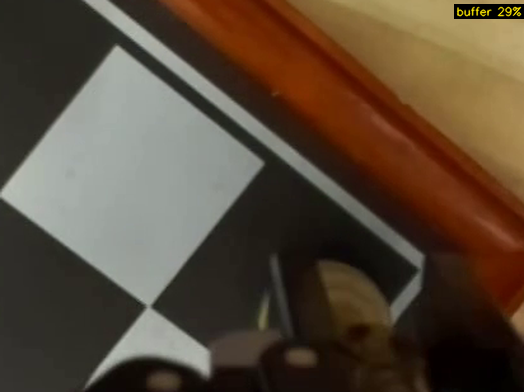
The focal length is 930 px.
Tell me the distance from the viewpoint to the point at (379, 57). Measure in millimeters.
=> 223 millimeters
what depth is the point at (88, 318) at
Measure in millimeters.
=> 198 millimeters
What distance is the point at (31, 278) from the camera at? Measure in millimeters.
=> 195 millimeters
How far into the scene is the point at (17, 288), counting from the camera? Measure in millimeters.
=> 195 millimeters
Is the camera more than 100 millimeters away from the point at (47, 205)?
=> Yes
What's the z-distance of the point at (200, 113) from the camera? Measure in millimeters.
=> 197 millimeters
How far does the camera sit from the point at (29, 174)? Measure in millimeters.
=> 193 millimeters
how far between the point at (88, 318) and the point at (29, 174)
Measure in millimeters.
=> 34 millimeters
